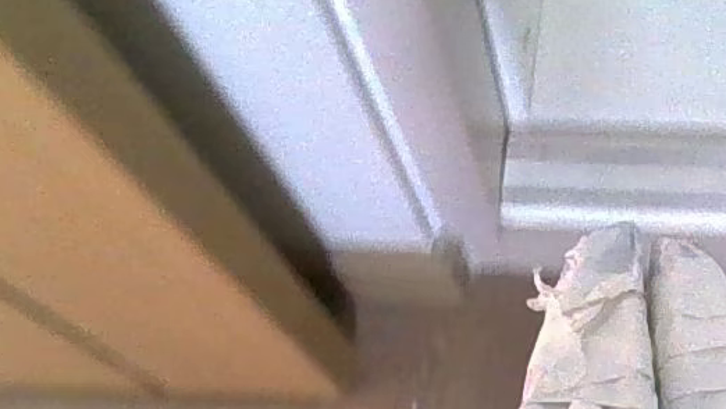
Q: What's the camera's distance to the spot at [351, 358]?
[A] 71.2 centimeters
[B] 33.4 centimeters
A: [A]
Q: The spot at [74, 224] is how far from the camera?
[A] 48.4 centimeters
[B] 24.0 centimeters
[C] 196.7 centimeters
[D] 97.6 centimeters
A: [A]
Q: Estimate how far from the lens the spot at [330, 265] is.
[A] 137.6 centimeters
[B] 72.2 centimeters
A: [B]
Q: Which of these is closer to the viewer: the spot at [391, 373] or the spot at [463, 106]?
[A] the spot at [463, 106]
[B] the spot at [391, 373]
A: [A]
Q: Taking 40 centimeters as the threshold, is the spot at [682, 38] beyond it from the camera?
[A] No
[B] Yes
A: [B]
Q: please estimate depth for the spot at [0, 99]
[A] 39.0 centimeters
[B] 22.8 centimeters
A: [A]
